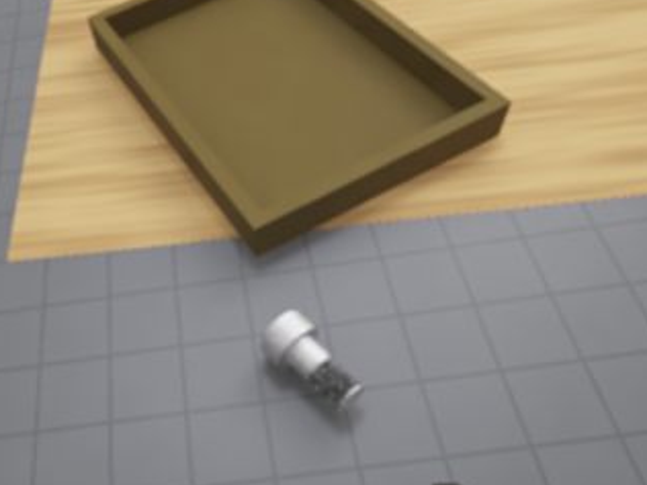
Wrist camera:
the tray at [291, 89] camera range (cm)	30
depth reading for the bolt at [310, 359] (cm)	19
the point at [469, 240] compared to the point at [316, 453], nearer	point at [316, 453]
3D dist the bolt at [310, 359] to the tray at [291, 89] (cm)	15
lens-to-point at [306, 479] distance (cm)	18
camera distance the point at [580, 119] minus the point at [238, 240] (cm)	5
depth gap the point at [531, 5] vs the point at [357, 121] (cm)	6
